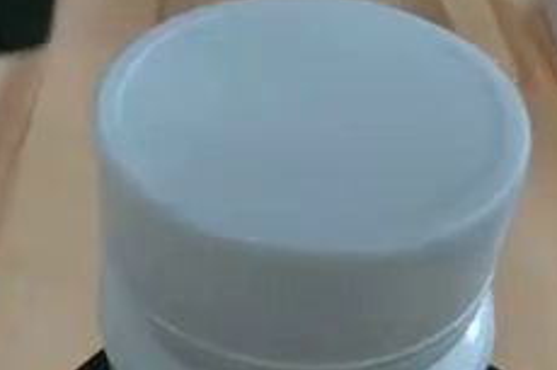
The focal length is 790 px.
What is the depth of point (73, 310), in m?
0.281
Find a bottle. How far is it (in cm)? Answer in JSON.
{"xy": [311, 126], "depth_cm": 6.0}
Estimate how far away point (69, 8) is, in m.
0.426
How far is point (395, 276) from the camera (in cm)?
5.3
